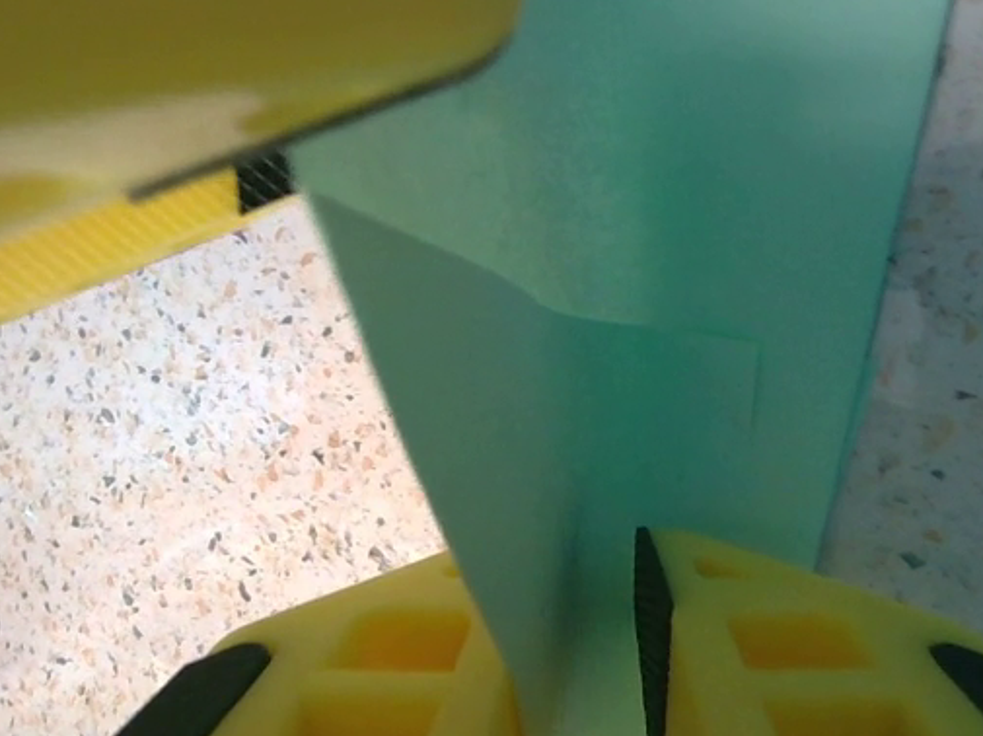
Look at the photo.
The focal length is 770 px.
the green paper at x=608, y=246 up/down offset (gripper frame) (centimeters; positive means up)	3
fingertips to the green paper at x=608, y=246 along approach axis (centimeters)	3
